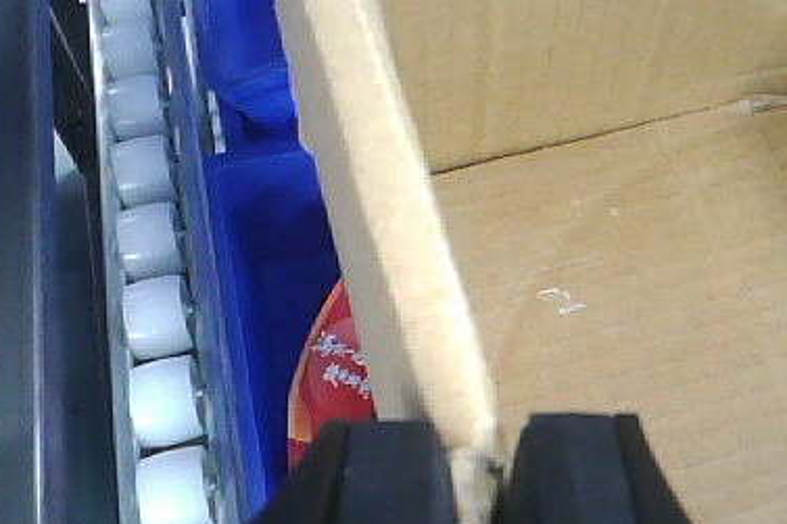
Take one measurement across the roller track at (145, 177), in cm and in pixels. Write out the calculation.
True span ~ 4.4 cm
Opposite edges: (101, 181), (201, 173)
Span in pixels = sqrt((201 - 101)**2 + (181 - 173)**2) = 100 px
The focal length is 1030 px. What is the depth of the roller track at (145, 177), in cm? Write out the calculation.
Distance = focal length * true span / span in pixels = 1030 * 4.4 / 100 = 45.3 cm
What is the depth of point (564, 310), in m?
0.337
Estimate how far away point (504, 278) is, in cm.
34.2
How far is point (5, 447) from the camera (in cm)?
37.9
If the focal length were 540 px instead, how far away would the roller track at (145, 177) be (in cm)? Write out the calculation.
Distance = focal length * true span / span in pixels = 540 * 4.4 / 100 = 23.8 cm
